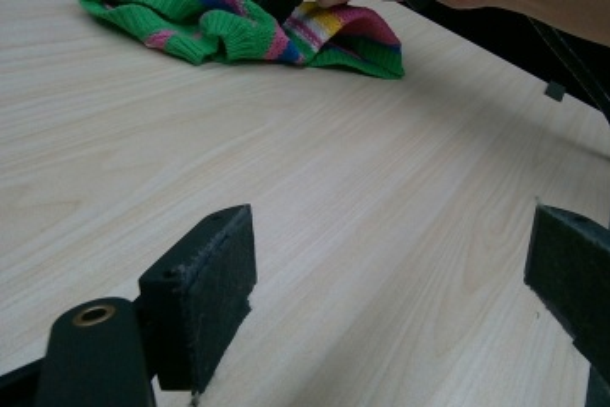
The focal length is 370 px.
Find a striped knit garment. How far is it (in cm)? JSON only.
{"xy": [202, 29], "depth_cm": 26.4}
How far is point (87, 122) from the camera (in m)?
0.200
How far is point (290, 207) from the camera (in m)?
0.200
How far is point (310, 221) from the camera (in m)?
0.198
